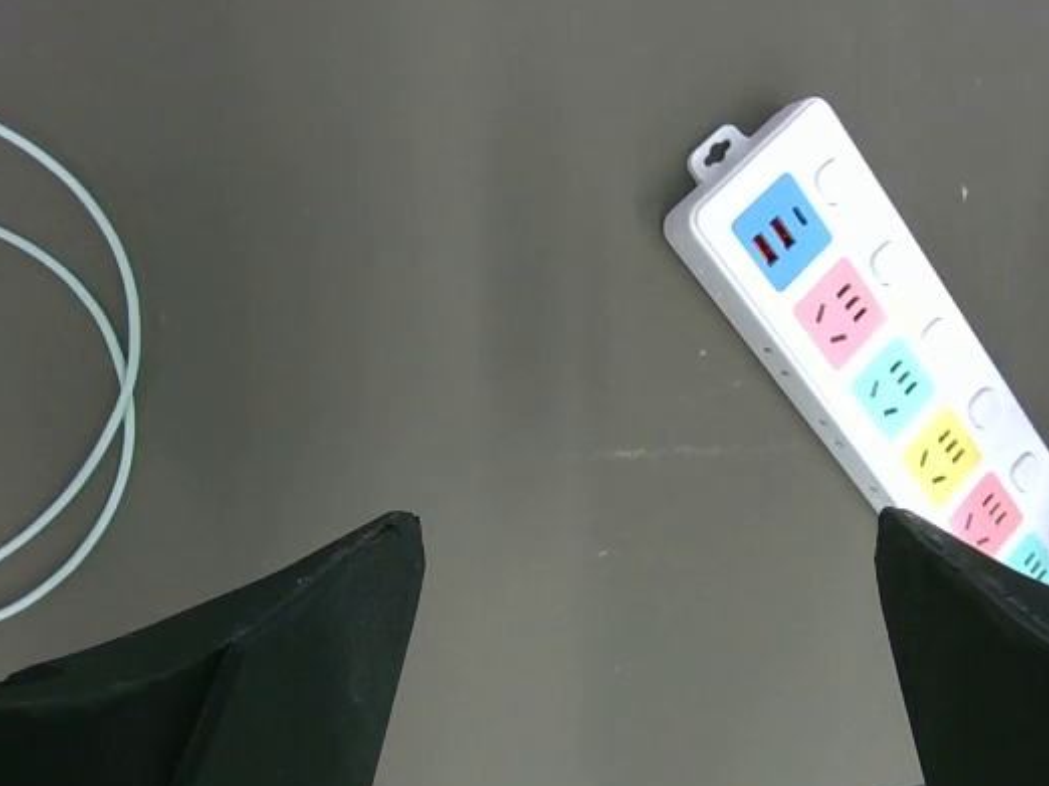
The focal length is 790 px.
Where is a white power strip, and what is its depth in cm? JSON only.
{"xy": [788, 232], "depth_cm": 30.4}
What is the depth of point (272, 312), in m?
0.270
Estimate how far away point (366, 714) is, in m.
0.121
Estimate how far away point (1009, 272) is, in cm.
38.7
